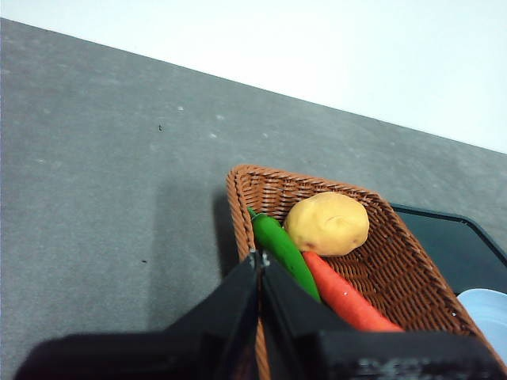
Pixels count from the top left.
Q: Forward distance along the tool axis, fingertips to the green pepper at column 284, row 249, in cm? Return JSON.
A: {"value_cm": 16.8}
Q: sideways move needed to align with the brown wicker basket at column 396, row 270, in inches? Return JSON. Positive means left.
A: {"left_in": -5.4}
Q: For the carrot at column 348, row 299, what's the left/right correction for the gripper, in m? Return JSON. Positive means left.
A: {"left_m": -0.074}
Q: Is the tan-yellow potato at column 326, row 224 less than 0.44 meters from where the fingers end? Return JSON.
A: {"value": true}
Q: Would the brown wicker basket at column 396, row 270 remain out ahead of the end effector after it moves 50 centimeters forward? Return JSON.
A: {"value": false}
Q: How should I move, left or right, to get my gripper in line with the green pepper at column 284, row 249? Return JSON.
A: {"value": "right"}
